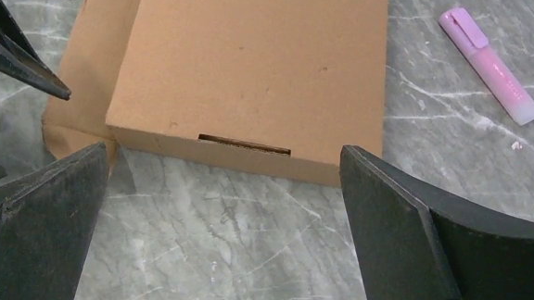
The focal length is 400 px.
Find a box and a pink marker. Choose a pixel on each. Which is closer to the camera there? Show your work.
Box: pixel (244, 86), depth ≈ 27.1 cm
Pink marker: pixel (456, 21), depth ≈ 35.8 cm
Compare the depths: 27.1 < 35.8
Answer: box
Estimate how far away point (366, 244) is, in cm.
11.9
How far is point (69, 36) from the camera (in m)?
0.341
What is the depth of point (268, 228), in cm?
30.2
